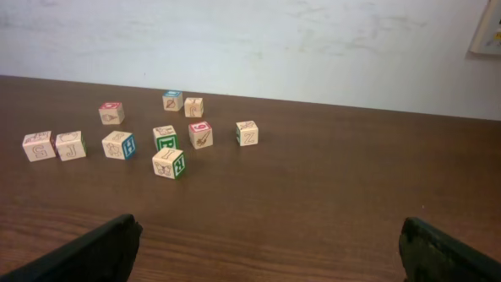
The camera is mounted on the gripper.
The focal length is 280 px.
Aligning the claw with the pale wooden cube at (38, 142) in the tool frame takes 32 cm left and 10 cm down.
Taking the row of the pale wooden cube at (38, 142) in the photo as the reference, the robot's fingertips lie below it.
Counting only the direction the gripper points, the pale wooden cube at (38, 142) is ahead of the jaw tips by 27 cm.
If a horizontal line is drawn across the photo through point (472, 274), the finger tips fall above it.
